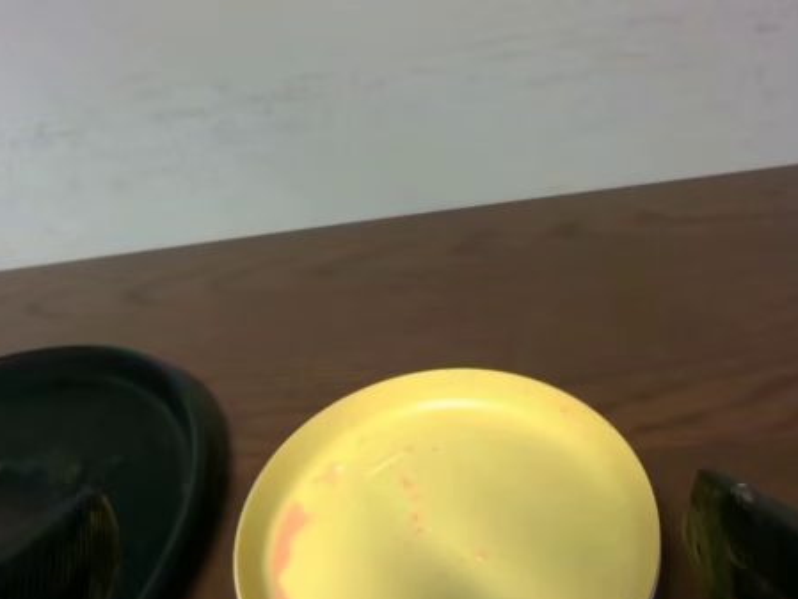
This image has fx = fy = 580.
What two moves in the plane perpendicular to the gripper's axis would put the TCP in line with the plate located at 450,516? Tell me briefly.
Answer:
Move 1.2 inches right and 5.2 inches down.
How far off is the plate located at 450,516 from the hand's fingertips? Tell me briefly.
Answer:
Roughly 7.7 inches.
